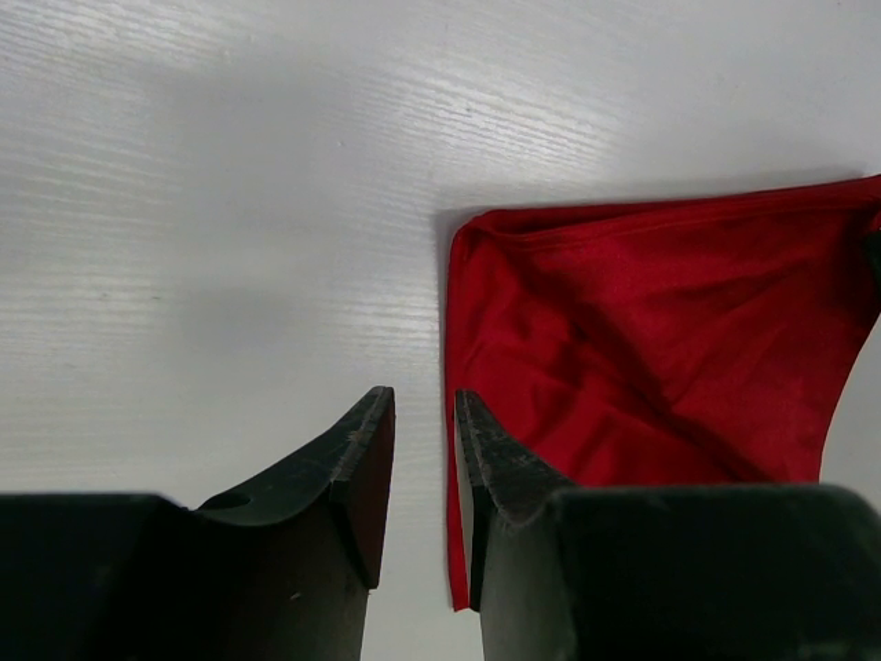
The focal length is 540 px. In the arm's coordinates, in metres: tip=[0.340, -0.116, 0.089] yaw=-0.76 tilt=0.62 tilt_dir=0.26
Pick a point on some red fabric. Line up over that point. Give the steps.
Red fabric: at (658, 343)
Going straight down, the gripper lands at: (361, 311)
Error right in the image: about 0.152 m
Error up in the image: about -0.035 m
Image right, in the arm's axes = (cos(yaw), sin(yaw)) = (cos(-0.76), sin(-0.76)) = (0.725, -0.689)
Image up, in the arm's axes = (-sin(yaw), cos(yaw)) = (0.689, 0.725)
Move = error right * image right + error up * image up = 0.152 * (0.725, -0.689) + (-0.035) * (0.689, 0.725) = (0.086, -0.130) m
Target = tip + move = (0.340, -0.116) + (0.086, -0.130) = (0.426, -0.246) m
Length of the move = sqrt(0.086^2 + (-0.130)^2) = 0.156 m
Already lined up (within 0.02 m)? 0.156 >= 0.02, so no
